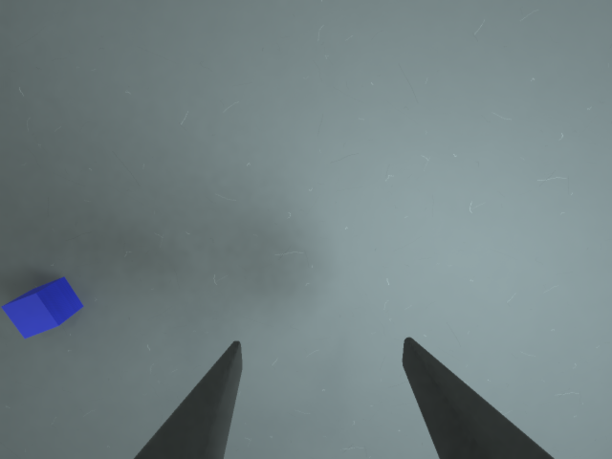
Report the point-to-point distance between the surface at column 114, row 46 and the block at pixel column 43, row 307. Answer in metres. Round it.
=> 0.15 m
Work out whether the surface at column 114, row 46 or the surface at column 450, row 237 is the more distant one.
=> the surface at column 450, row 237
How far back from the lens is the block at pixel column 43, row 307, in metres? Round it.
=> 0.19 m
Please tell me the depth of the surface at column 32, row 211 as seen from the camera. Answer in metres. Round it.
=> 0.19 m
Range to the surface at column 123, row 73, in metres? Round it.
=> 0.17 m
